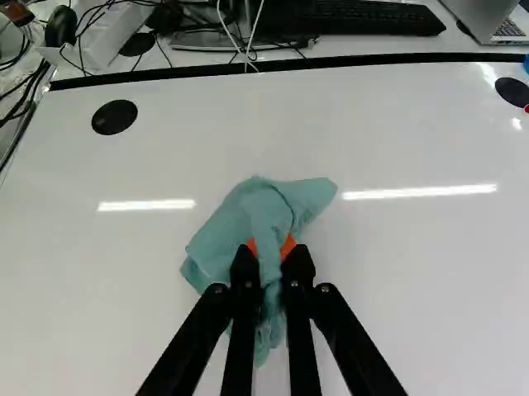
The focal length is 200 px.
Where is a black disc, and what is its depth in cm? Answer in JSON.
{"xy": [115, 117], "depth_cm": 38.5}
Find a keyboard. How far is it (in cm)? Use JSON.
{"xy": [372, 15], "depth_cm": 43.6}
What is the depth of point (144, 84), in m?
0.42
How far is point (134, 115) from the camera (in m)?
0.39
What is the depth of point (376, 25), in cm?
43.4
